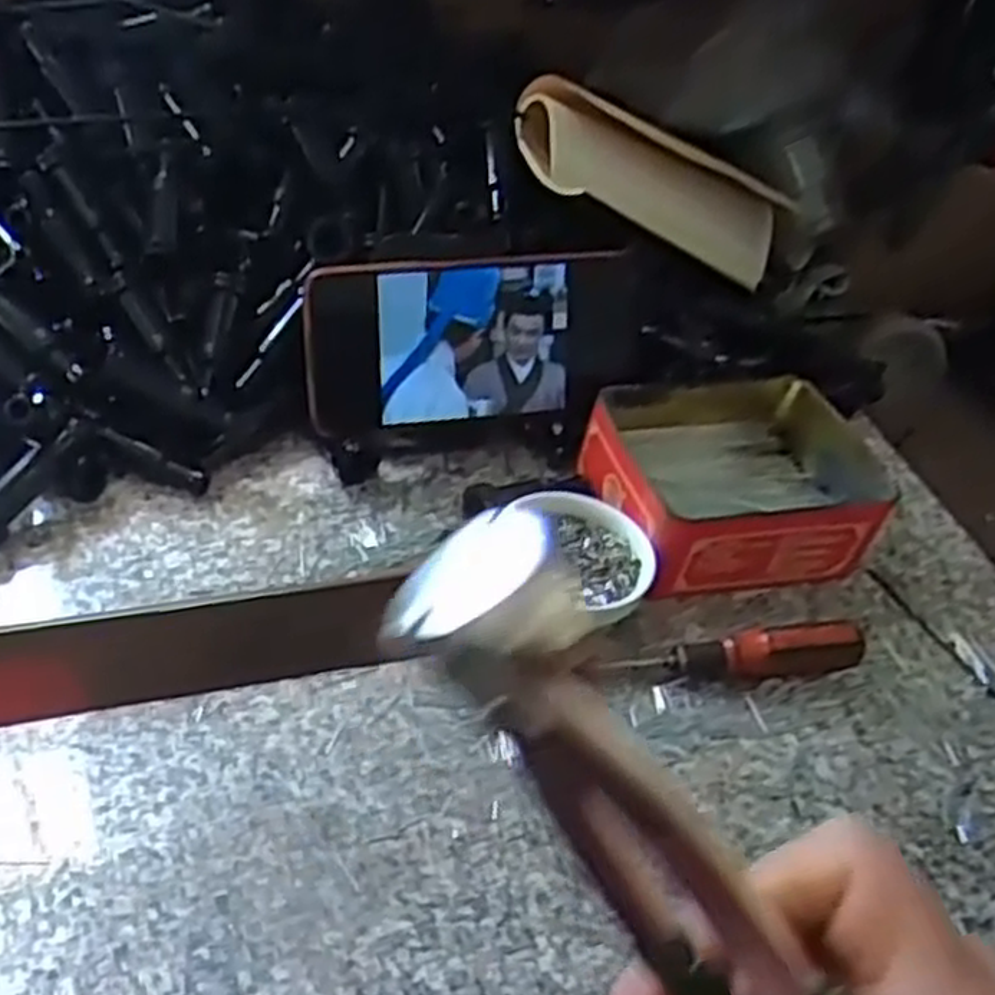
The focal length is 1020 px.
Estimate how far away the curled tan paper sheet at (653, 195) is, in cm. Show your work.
Opposite edges: (513, 112), (772, 246)
True size across the view ~ 17.1 cm
Size in pixels = sqrt((772 - 513)**2 + (246 - 112)**2) = 292 px
Distance from the camera = focal length * true size / size in pixels = 1020 * 17.1 / 292 = 59.7 cm
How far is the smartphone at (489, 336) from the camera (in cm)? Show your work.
Opposite edges: (304, 360), (633, 343)
True size across the view ~ 16.2 cm
Size in pixels = sqrt((633 - 304)**2 + (360 - 343)**2) = 329 px
Distance from the camera = focal length * true size / size in pixels = 1020 * 16.2 / 329 = 50.2 cm
